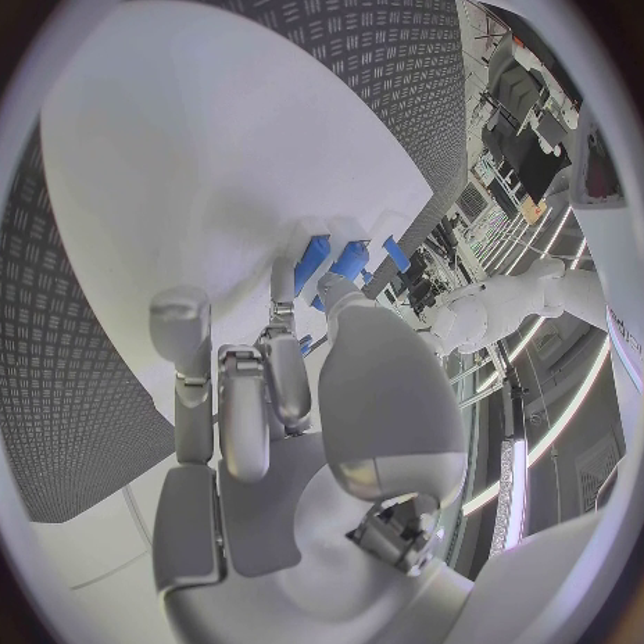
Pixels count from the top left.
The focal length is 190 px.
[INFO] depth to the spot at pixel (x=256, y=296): 13.1 centimetres
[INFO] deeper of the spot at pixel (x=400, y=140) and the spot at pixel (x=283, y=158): the spot at pixel (x=400, y=140)
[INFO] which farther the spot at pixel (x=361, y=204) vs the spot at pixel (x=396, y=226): the spot at pixel (x=396, y=226)
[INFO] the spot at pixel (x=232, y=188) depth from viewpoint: 6.2 centimetres
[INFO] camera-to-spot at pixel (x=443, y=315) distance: 31.8 centimetres
